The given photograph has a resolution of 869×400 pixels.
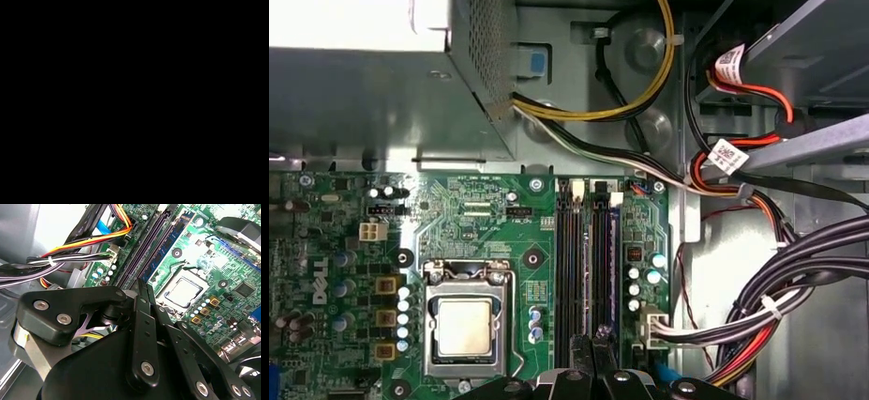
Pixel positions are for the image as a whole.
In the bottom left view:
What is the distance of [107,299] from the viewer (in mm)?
104

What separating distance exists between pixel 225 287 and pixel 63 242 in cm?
22.0

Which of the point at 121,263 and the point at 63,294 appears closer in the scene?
the point at 63,294

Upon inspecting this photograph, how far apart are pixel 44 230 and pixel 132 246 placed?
11.6cm

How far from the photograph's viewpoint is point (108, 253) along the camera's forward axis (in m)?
0.170

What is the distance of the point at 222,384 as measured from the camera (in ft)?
0.260

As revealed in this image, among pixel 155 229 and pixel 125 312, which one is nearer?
pixel 125 312

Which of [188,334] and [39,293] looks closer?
[39,293]

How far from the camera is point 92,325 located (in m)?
0.113

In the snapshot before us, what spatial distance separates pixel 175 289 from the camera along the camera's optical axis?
0.211 meters

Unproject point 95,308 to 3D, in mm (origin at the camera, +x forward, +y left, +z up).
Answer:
(102, 22, -5)

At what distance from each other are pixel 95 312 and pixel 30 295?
4.4 centimetres

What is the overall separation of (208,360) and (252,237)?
0.093 m

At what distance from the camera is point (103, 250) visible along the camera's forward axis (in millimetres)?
189

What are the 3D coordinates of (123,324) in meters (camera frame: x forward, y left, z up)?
(0.113, 0.005, -0.016)

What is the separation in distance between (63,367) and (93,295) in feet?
0.169

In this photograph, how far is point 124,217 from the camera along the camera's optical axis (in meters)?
0.142

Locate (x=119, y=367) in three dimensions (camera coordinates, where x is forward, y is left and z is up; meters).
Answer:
(0.066, 0.004, -0.027)

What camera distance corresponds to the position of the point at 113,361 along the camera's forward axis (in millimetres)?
68

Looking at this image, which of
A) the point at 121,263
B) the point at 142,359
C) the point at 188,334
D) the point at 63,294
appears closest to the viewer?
the point at 142,359

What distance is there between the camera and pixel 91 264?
216 mm

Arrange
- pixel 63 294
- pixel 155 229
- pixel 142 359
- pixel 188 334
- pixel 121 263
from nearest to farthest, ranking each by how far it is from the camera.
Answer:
pixel 142 359 < pixel 63 294 < pixel 188 334 < pixel 155 229 < pixel 121 263
